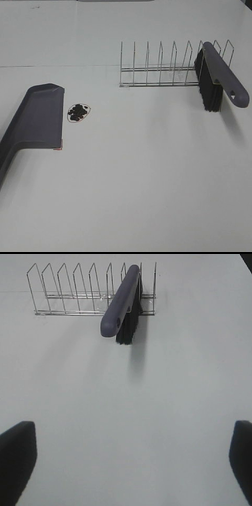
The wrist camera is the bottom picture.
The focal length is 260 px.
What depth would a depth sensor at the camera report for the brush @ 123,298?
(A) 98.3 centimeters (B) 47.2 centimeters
(B) 47.2 centimeters
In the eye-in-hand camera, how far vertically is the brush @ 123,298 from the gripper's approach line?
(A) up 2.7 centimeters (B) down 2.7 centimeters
(A) up 2.7 centimeters
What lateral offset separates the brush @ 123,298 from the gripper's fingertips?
Left 1.0 centimeters
